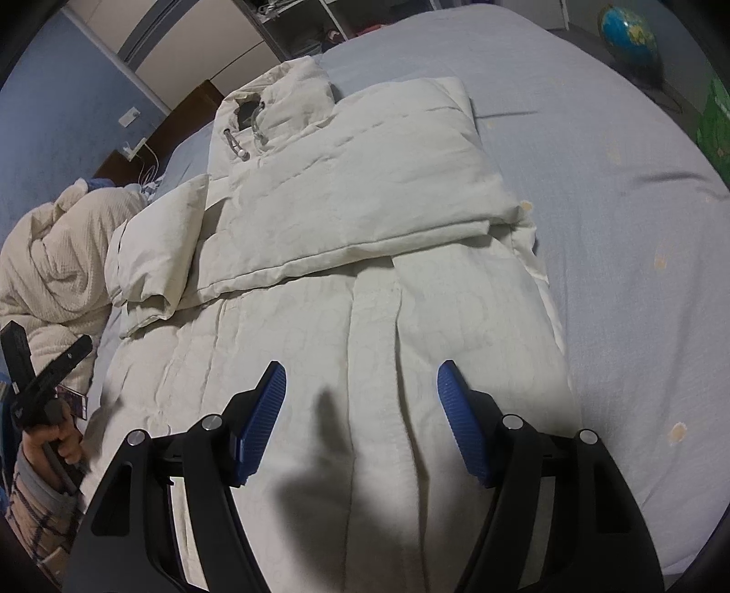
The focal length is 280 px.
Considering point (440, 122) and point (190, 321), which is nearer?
point (440, 122)

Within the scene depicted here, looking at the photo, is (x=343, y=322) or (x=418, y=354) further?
(x=343, y=322)

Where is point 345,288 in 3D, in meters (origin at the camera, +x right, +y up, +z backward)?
(-0.012, 0.007, -0.185)

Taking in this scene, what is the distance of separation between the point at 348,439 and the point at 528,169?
0.733 ft

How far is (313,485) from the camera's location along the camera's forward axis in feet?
0.400

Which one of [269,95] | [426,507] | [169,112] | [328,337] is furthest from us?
[169,112]

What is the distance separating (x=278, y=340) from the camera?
0.193m

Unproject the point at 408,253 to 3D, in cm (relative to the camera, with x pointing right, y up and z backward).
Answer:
(2.6, 2.7, -16.5)

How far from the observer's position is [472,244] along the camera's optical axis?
0.151 m

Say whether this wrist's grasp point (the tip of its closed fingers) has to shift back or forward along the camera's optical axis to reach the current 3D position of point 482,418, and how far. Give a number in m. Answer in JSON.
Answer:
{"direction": "back", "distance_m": 0.054}

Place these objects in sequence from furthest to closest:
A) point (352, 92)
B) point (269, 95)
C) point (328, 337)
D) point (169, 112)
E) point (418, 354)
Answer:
point (169, 112) > point (352, 92) > point (269, 95) > point (328, 337) > point (418, 354)

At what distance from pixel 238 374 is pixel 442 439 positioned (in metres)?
0.158

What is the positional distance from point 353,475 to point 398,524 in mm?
35

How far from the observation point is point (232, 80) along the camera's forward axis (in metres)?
1.126

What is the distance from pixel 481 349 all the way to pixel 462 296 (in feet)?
0.100

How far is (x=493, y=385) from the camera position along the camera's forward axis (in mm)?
106

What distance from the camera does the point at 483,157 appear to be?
0.150 m

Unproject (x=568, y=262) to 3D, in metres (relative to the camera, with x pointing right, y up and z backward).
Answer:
(0.120, 0.021, -0.133)

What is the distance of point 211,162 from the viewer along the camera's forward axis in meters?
0.376

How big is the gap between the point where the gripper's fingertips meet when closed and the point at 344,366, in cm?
3.2

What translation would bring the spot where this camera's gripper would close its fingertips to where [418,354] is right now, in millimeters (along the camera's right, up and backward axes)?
(26, 8, -10)

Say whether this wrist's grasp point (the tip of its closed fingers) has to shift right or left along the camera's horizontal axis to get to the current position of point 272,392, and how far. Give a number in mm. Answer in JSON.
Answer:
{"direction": "left", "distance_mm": 35}

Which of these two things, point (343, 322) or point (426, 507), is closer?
point (426, 507)

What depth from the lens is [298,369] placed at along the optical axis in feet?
0.567

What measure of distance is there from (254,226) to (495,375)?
221 mm

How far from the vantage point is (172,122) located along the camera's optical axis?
36.50 inches

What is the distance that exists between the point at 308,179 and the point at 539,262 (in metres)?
0.182
